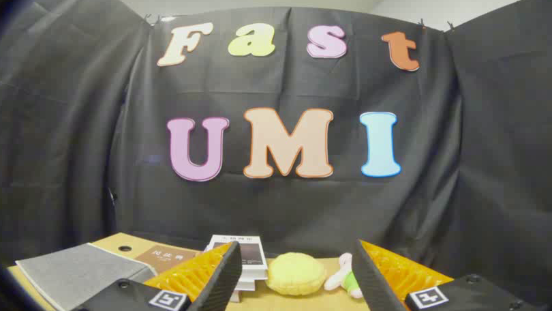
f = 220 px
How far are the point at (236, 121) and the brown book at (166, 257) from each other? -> 672 millimeters.
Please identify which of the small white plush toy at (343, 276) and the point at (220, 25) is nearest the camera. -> The small white plush toy at (343, 276).
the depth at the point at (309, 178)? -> 899 millimeters.
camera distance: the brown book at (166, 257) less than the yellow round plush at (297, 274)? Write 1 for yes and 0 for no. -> 0
